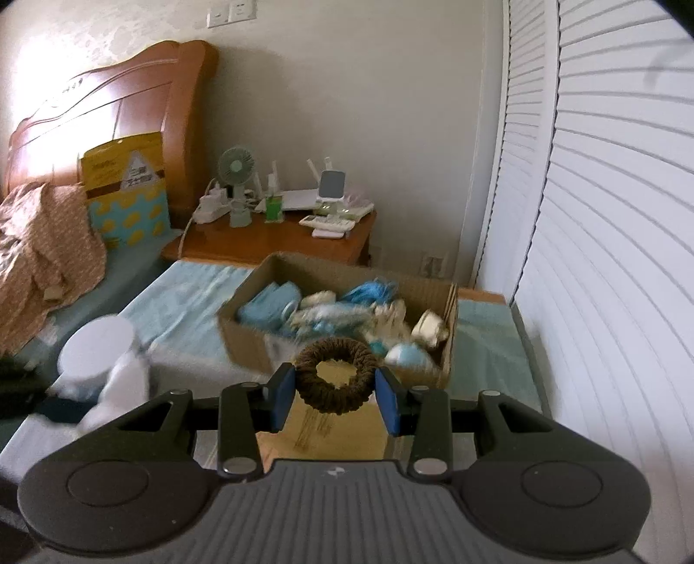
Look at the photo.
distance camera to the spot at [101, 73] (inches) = 30.8
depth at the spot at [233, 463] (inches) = 2.2
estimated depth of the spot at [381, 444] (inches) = 7.9
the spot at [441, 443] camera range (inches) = 2.5
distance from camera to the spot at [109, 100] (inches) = 31.9
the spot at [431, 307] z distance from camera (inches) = 14.4
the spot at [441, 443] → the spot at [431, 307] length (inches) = 12.4
